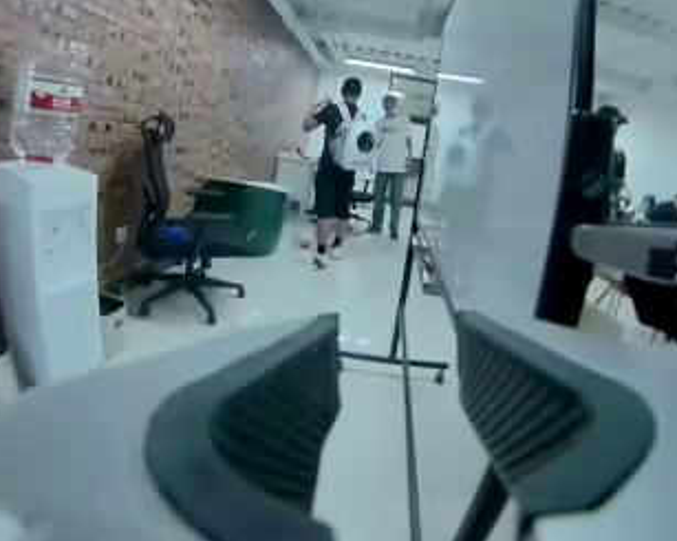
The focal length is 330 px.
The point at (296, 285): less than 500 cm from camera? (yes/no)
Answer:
Yes
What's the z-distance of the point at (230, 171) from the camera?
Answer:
About 294 cm
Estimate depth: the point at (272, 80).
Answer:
About 322 cm
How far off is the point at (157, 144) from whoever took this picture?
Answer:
About 146 cm
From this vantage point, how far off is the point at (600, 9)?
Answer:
About 179 cm
